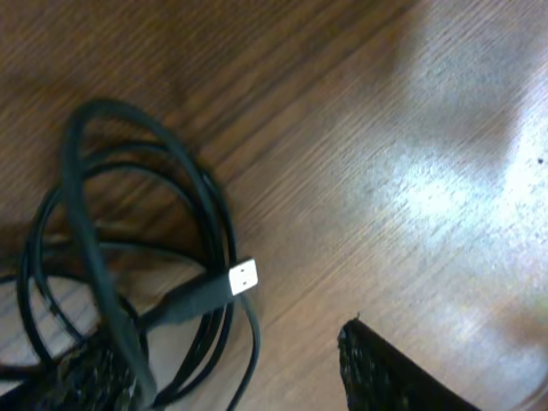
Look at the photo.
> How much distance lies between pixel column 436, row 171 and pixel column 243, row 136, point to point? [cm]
Close to 9.8 cm.
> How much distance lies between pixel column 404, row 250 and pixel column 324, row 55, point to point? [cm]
Close to 10.4 cm.
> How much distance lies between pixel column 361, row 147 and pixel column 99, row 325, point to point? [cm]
Close to 13.4 cm.
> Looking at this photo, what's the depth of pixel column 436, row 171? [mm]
Its depth is about 185 mm.
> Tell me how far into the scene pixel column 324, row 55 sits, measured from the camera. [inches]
Estimated at 5.9 in.
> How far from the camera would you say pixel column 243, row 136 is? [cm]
The depth is 14.8 cm.
